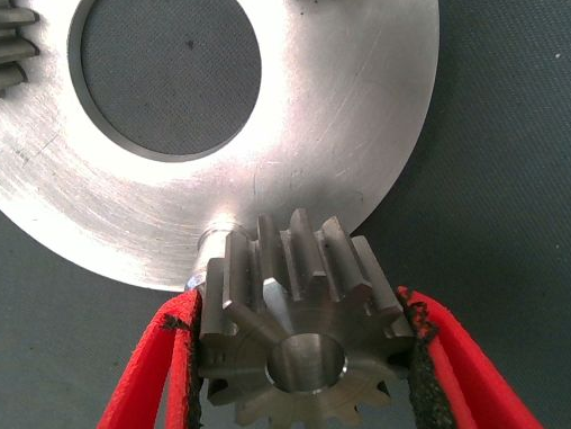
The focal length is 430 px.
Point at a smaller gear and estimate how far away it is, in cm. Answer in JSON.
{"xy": [304, 327], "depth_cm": 7.9}
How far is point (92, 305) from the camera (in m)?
0.156
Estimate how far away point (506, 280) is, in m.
0.144
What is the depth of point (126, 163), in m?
0.128
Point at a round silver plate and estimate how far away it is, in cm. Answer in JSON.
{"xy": [326, 141], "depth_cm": 12.3}
